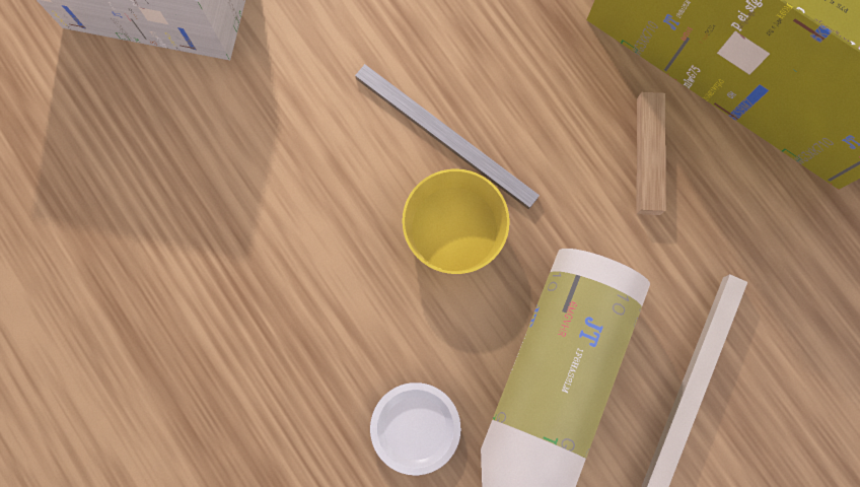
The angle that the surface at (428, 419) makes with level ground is 0 degrees.
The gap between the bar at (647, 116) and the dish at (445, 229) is 0.087 m.
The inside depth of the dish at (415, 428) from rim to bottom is 0.007 m.
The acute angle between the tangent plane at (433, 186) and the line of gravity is 11 degrees.
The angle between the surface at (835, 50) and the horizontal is 90 degrees.
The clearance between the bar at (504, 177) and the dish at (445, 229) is 0.011 m.
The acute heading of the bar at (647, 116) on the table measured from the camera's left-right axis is 87 degrees.
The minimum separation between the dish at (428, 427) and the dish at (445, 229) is 0.069 m.
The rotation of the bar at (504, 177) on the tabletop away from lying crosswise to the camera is 38 degrees.
